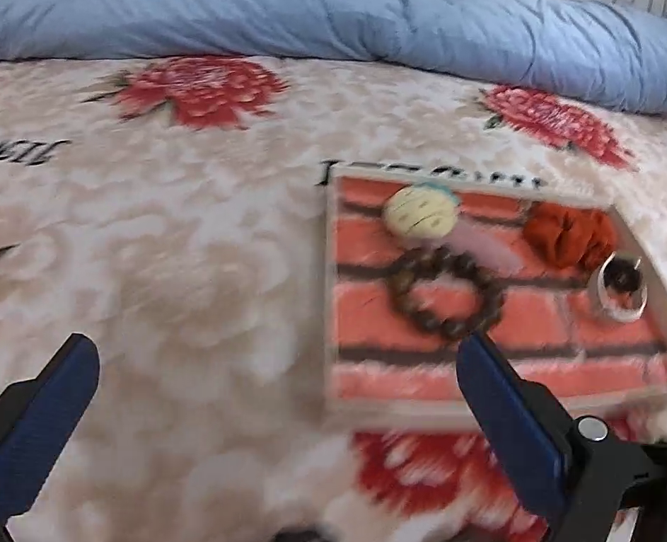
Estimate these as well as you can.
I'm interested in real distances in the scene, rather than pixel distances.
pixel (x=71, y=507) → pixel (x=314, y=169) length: 375mm.
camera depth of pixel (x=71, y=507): 185mm.
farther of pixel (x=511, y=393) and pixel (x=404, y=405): Pixel (x=404, y=405).
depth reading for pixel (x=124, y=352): 263mm.
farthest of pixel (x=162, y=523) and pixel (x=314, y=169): Pixel (x=314, y=169).
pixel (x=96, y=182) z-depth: 388mm.
